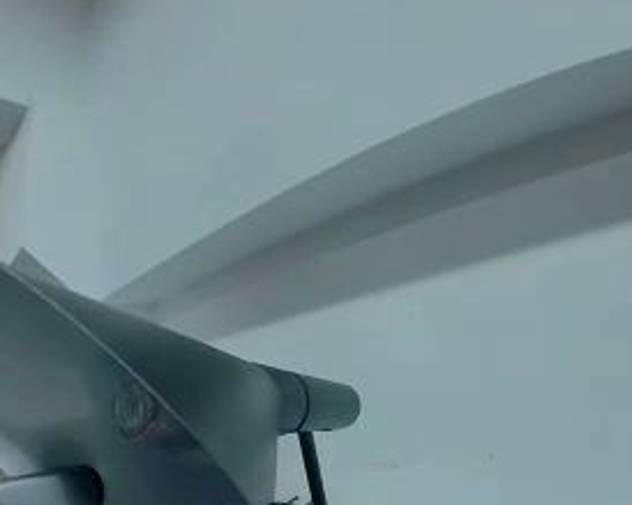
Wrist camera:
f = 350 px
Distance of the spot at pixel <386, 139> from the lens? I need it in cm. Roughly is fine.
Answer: 46 cm.
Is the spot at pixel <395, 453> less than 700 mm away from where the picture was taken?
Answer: yes
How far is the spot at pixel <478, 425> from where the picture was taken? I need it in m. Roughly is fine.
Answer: About 0.47 m from the camera.
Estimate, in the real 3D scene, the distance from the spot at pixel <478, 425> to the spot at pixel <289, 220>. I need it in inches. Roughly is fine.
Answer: About 18 in.
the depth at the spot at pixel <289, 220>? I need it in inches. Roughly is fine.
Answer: Maybe 25 in.
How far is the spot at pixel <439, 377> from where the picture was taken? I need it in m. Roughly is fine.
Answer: Close to 0.51 m.
